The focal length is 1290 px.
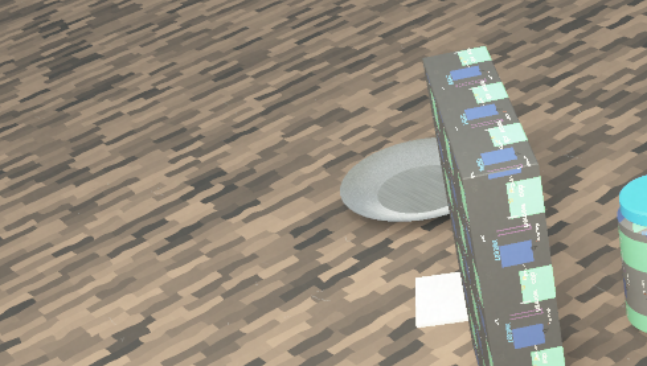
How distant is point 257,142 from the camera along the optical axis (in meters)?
1.697

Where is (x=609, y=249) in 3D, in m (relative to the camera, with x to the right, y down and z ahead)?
(0.295, 0.068, 1.315)

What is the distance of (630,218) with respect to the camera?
112.6cm

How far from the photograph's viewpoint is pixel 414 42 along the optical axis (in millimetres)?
1879

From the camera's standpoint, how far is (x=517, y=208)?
0.897 meters

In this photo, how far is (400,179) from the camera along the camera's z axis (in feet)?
5.003

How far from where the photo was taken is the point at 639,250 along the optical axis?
1130mm

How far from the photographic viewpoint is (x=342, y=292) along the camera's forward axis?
134.6cm

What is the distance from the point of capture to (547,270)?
92.3 centimetres

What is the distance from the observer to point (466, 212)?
0.911m
